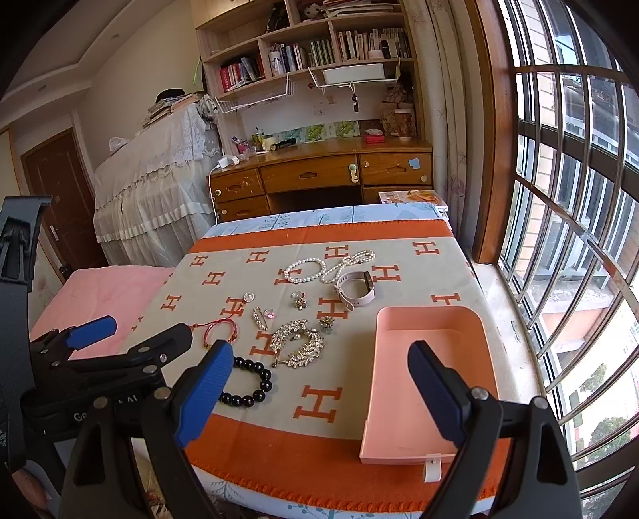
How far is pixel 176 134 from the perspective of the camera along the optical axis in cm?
113.6

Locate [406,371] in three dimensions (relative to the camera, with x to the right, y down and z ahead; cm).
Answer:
(10.0, 11.2, 25.5)

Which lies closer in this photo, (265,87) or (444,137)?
(444,137)

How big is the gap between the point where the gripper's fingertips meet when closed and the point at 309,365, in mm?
182

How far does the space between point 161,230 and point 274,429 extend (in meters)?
1.608

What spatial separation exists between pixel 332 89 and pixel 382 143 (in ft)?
1.997

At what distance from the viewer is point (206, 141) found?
123.0 cm

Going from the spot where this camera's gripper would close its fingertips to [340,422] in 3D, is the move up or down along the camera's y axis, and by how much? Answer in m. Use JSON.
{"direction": "down", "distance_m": 0.121}

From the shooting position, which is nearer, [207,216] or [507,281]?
[507,281]

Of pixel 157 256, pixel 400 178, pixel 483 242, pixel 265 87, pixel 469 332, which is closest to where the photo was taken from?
pixel 469 332

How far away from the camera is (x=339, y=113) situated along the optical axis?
4.309 ft

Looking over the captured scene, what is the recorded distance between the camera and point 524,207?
25.72 inches

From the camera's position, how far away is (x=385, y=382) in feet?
0.824

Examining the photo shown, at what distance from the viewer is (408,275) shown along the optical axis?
1.272 ft

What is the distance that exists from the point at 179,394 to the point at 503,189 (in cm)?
99.1

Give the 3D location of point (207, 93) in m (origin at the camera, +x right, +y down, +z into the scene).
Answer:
(-0.692, -1.109, 1.064)

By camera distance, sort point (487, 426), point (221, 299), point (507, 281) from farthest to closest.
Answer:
1. point (507, 281)
2. point (221, 299)
3. point (487, 426)

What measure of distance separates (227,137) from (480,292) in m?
1.579

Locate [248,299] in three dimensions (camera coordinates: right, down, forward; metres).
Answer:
(-0.125, 0.042, 0.409)

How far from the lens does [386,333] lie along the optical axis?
0.997 feet

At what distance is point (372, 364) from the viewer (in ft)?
0.911

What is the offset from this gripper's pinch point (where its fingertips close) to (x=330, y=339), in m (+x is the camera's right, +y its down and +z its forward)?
(0.012, 0.050, 0.190)

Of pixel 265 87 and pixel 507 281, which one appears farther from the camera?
pixel 265 87

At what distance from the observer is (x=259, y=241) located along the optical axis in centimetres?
57.5

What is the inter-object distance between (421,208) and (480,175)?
0.455 metres

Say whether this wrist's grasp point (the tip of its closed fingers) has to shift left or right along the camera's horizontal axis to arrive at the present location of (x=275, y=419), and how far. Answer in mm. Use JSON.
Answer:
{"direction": "left", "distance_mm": 52}

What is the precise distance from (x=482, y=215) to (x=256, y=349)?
92.8 centimetres
